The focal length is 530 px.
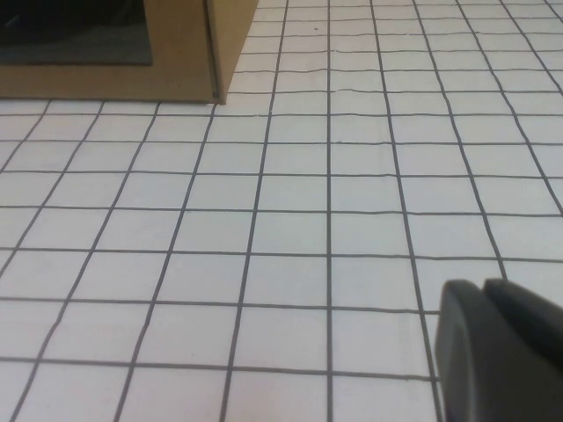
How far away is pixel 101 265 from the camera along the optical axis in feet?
1.028

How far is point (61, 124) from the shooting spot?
43.6 cm

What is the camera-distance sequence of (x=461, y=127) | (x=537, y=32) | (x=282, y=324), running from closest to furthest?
(x=282, y=324)
(x=461, y=127)
(x=537, y=32)

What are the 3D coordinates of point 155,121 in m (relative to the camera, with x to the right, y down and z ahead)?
(-0.097, -0.078, 0.434)

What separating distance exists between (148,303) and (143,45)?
22.7 cm

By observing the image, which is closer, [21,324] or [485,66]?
[21,324]

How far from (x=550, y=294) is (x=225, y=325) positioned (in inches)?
6.73

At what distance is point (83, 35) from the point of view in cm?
42.2

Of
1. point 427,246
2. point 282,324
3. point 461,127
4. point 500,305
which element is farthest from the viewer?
point 461,127

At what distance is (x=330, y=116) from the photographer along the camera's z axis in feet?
1.408

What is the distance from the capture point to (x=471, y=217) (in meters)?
0.330

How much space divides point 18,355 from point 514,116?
377 millimetres

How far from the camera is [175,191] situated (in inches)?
14.32

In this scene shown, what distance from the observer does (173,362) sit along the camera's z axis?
0.261m

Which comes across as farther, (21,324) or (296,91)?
(296,91)

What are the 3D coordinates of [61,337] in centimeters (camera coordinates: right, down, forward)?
(-11.0, 6.2, 27.6)

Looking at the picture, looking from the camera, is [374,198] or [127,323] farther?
[374,198]

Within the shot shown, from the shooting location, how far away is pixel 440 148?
1.273 feet

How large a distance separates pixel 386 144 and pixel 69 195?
0.229m

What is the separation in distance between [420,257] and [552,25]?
378 mm

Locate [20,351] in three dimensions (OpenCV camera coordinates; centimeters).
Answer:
(-12.8, 6.8, 27.1)

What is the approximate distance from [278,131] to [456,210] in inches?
5.93

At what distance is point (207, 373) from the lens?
0.256 metres
